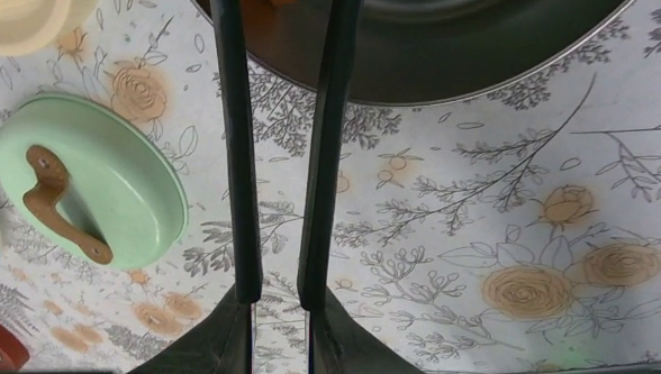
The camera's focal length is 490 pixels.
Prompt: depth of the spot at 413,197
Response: Approximately 21.6 centimeters.

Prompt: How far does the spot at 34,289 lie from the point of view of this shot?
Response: Approximately 38.2 centimeters.

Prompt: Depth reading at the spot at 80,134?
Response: Approximately 21.7 centimeters.

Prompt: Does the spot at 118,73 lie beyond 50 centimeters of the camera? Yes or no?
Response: No.

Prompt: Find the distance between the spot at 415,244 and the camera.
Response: Approximately 23.4 centimeters.

